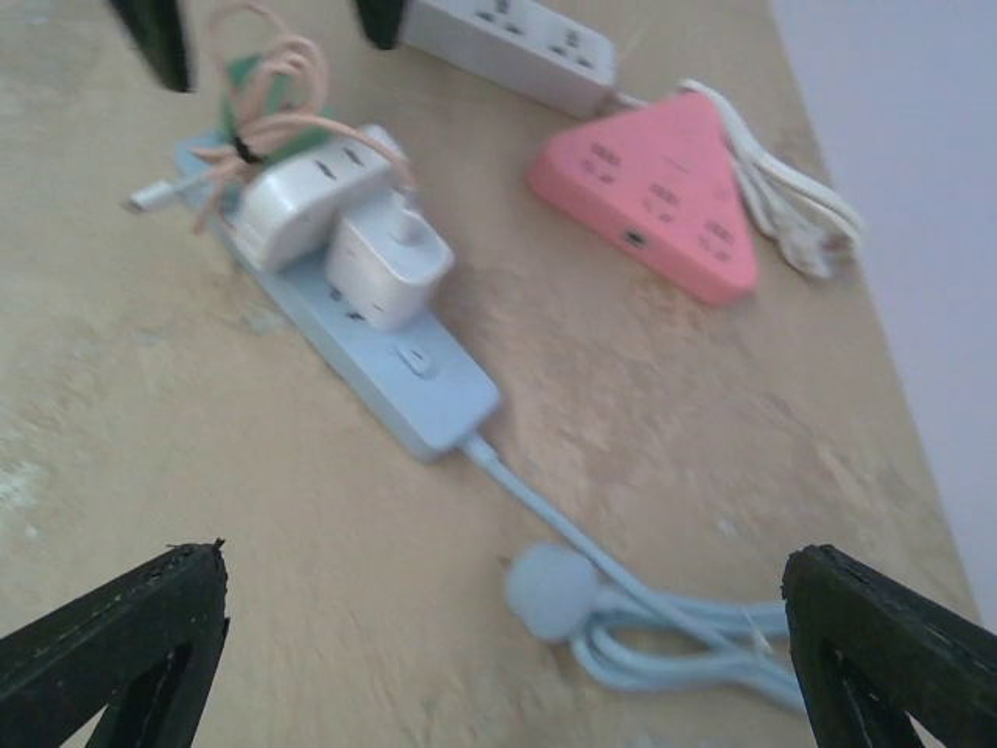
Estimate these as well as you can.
Which way, right or left, should the view swing so the shot moves off the pink triangular power strip and onto the white plug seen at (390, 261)?
left

In a frame centered on the pink triangular power strip with image x pointing right, is the x coordinate of the white plug positive or negative?
negative

